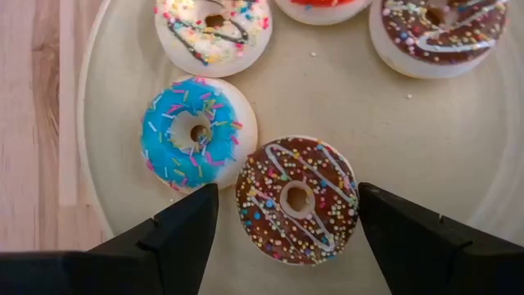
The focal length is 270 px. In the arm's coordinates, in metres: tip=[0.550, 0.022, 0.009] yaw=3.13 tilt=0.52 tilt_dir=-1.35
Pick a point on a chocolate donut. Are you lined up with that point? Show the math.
Chocolate donut: at (296, 199)
Where the gripper would land: (291, 193)
Error right in the image: about 0.002 m
Error up in the image: about -0.003 m
Image right, in the arm's axes = (cos(yaw), sin(yaw)) = (cos(3.13), sin(3.13)) = (-1.000, 0.012)
Image up, in the arm's axes = (-sin(yaw), cos(yaw)) = (-0.012, -1.000)
Move = error right * image right + error up * image up = 0.002 * (-1.000, 0.012) + (-0.003) * (-0.012, -1.000) = (-0.002, 0.003) m
Target = tip + move = (0.550, 0.022) + (-0.002, 0.003) = (0.548, 0.025) m
Distance to move = sqrt((-0.002)^2 + 0.003^2) = 0.004 m
Lined up (within 0.02 m)? 0.004 < 0.02, so yes
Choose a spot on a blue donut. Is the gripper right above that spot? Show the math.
Blue donut: at (197, 133)
Where the gripper would land: (291, 193)
Error right in the image: about -0.039 m
Error up in the image: about 0.025 m
Image right, in the arm's axes = (cos(yaw), sin(yaw)) = (cos(3.13), sin(3.13)) = (-1.000, 0.012)
Image up, in the arm's axes = (-sin(yaw), cos(yaw)) = (-0.012, -1.000)
Move = error right * image right + error up * image up = -0.039 * (-1.000, 0.012) + 0.025 * (-0.012, -1.000) = (0.039, -0.025) m
Target = tip + move = (0.550, 0.022) + (0.039, -0.025) = (0.589, -0.003) m
Distance to move = sqrt(0.039^2 + (-0.025)^2) = 0.046 m
Lined up (within 0.02 m)? 0.046 >= 0.02, so no
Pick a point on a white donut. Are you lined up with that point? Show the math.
White donut: at (214, 32)
Where the gripper would land: (291, 193)
Error right in the image: about -0.031 m
Error up in the image: about 0.066 m
Image right, in the arm's axes = (cos(yaw), sin(yaw)) = (cos(3.13), sin(3.13)) = (-1.000, 0.012)
Image up, in the arm's axes = (-sin(yaw), cos(yaw)) = (-0.012, -1.000)
Move = error right * image right + error up * image up = -0.031 * (-1.000, 0.012) + 0.066 * (-0.012, -1.000) = (0.030, -0.066) m
Target = tip + move = (0.550, 0.022) + (0.030, -0.066) = (0.580, -0.044) m
Distance to move = sqrt(0.030^2 + (-0.066)^2) = 0.072 m
Lined up (within 0.02 m)? 0.072 >= 0.02, so no
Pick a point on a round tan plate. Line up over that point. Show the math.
Round tan plate: at (458, 147)
Where the gripper would land: (291, 193)
Error right in the image: about 0.069 m
Error up in the image: about 0.019 m
Image right, in the arm's axes = (cos(yaw), sin(yaw)) = (cos(3.13), sin(3.13)) = (-1.000, 0.012)
Image up, in the arm's axes = (-sin(yaw), cos(yaw)) = (-0.012, -1.000)
Move = error right * image right + error up * image up = 0.069 * (-1.000, 0.012) + 0.019 * (-0.012, -1.000) = (-0.069, -0.018) m
Target = tip + move = (0.550, 0.022) + (-0.069, -0.018) = (0.481, 0.004) m
Distance to move = sqrt((-0.069)^2 + (-0.018)^2) = 0.071 m
Lined up before the move (within 0.02 m)? 0.071 >= 0.02, so no
